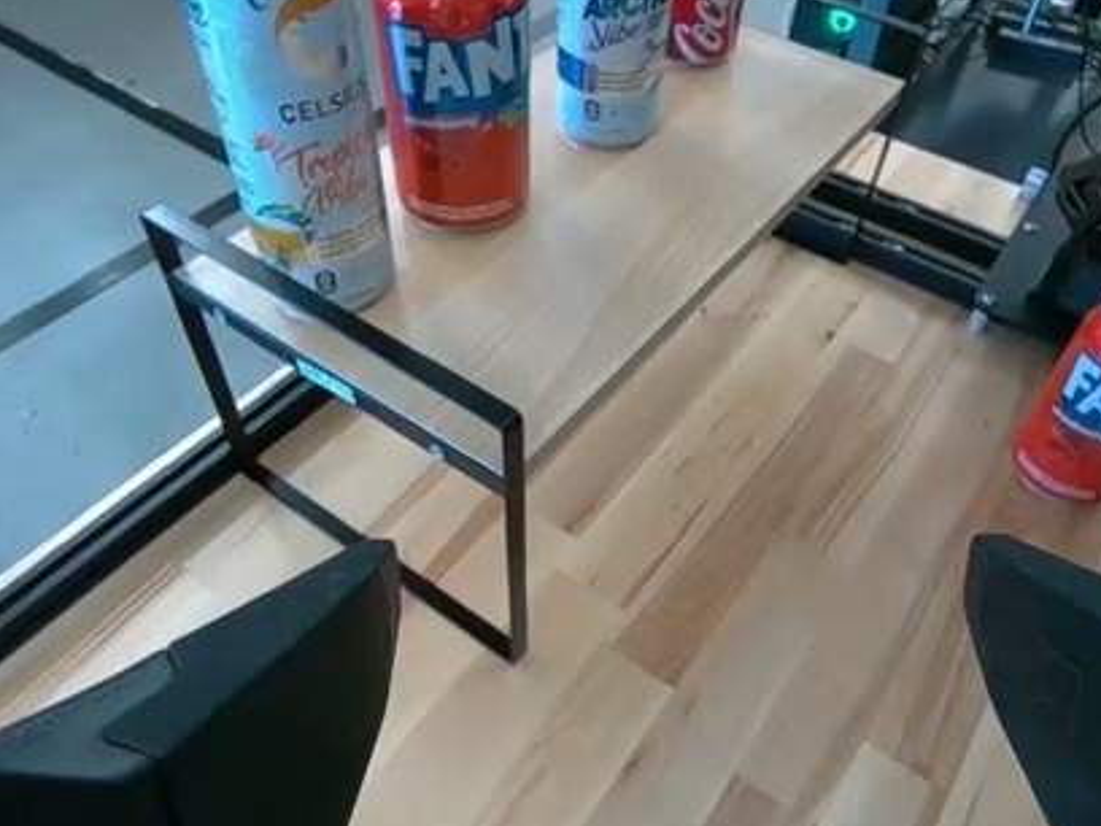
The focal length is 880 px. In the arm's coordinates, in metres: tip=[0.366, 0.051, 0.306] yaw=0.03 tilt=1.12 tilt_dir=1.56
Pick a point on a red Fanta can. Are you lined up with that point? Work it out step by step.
Red Fanta can: pixel (452, 85)
Spot straight below the gripper: below the picture
Error right in the picture: about -0.068 m
Error up in the picture: about 0.293 m
Picture right, in the arm's axes = (cos(yaw), sin(yaw)) = (cos(0.03), sin(0.03)) = (1.000, 0.030)
Picture up, in the arm's axes = (-sin(yaw), cos(yaw)) = (-0.030, 1.000)
Move = error right * picture right + error up * picture up = -0.068 * (1.000, 0.030) + 0.293 * (-0.030, 1.000) = (-0.077, 0.291) m
Target = tip + move = (0.366, 0.051) + (-0.077, 0.291) = (0.289, 0.342) m
Length of the move = sqrt((-0.077)^2 + 0.291^2) = 0.301 m
Lined up (within 0.02 m)? 0.301 >= 0.02, so no
